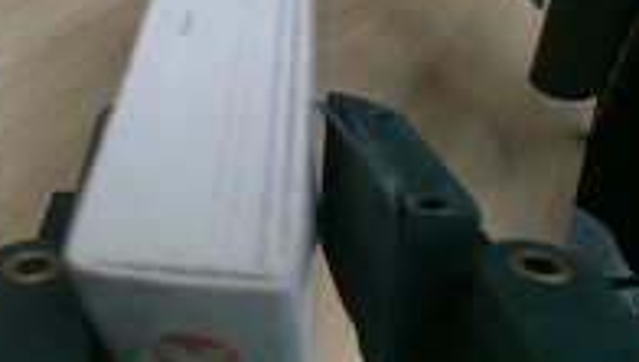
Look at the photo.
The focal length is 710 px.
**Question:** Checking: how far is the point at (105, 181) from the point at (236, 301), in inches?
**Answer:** approx 0.7 inches

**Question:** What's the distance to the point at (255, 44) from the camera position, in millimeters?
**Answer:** I'd estimate 81 millimeters.

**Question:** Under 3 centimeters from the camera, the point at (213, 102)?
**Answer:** Nope.

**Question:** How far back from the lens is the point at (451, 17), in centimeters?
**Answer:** About 35.7 centimeters from the camera.

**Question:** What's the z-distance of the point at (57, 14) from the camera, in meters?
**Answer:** That's 0.189 meters.

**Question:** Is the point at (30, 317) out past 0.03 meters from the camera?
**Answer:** Yep.

